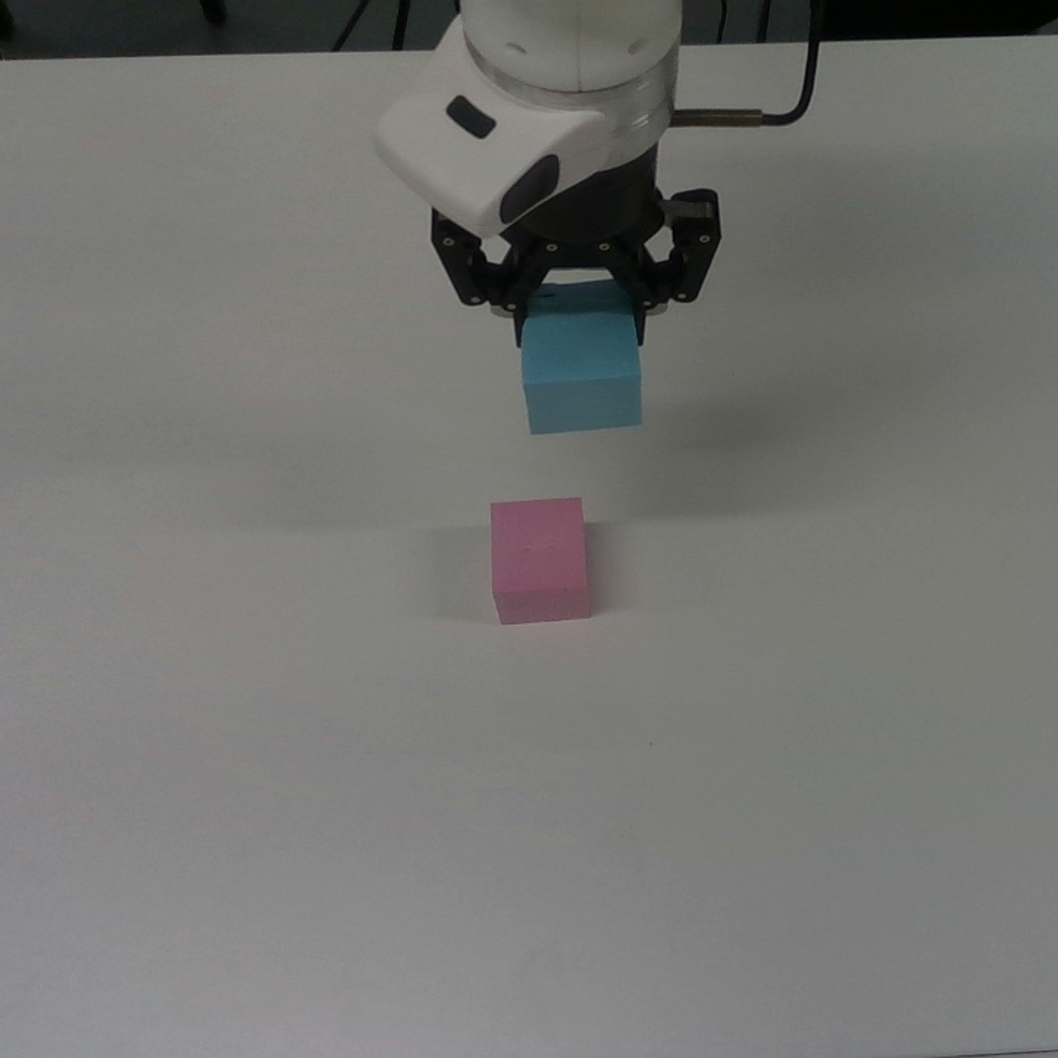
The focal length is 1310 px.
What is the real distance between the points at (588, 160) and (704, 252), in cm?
12.7
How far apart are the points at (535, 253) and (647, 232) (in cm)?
5.5
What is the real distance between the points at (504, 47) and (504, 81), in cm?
1.6
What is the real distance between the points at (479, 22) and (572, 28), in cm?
4.1
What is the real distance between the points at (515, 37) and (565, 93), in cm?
2.8
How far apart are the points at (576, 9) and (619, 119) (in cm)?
6.0
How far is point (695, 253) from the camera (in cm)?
64.8
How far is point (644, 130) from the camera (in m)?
0.539
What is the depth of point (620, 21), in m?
0.481
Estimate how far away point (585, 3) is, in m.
0.464
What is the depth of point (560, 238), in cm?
59.2
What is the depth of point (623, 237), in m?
0.633
